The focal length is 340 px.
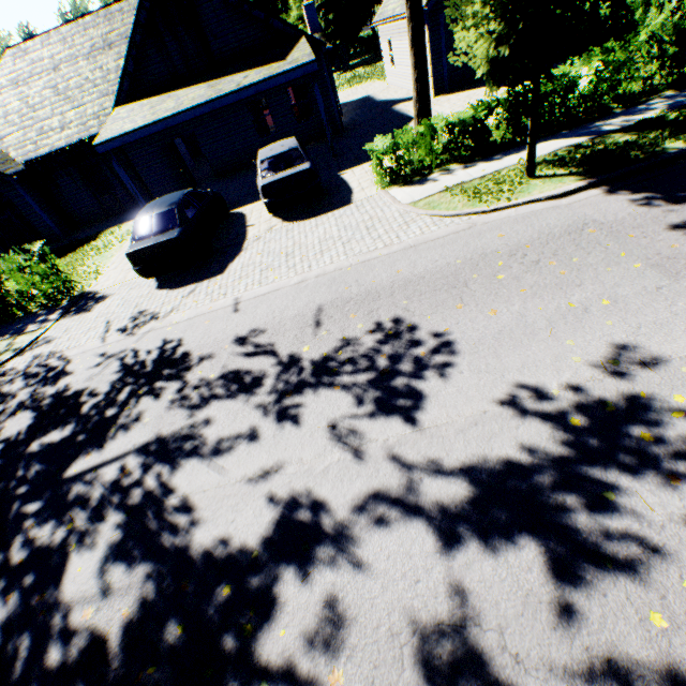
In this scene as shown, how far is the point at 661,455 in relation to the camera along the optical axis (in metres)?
3.28

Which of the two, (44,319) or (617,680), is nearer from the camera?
(617,680)

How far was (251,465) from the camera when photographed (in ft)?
14.8

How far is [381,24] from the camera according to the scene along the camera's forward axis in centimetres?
2052

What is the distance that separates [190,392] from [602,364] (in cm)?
607

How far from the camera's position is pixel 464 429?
4.03 meters

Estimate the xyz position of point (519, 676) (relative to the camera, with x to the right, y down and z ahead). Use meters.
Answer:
(1.30, 2.46, 2.53)

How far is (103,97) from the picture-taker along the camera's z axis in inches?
646

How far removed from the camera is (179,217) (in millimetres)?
9305

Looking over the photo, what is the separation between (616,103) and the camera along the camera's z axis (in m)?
9.53

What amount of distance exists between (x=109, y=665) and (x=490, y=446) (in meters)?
4.39

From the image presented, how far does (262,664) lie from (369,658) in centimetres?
96

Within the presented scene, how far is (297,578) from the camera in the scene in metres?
3.40

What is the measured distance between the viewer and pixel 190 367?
21.3 feet

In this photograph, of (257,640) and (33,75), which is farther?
(33,75)

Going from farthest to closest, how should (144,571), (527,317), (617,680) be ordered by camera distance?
(527,317)
(144,571)
(617,680)

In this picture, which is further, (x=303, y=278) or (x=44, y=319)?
(x=44, y=319)

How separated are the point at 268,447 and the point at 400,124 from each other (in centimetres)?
1582

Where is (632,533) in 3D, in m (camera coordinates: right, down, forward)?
(2.47, 1.62, 2.93)

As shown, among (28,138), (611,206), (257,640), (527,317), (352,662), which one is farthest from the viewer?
(28,138)

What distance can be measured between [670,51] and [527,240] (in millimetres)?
9148

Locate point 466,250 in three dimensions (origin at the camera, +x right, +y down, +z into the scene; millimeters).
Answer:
(2410, -1805, 6676)

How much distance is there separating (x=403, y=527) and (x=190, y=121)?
19.8 m
